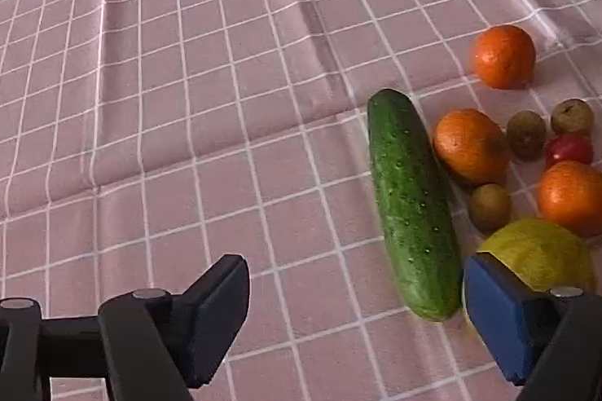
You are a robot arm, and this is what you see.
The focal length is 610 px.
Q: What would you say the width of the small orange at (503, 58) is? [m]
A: Around 0.042 metres
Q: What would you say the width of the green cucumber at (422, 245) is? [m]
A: Around 0.037 metres
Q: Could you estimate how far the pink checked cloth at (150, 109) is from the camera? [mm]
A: Around 445 millimetres
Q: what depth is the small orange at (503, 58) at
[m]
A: Around 0.378 metres
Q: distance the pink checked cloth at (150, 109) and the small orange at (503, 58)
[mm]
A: Around 260 millimetres
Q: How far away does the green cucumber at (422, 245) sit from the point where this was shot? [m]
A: Around 0.300 metres
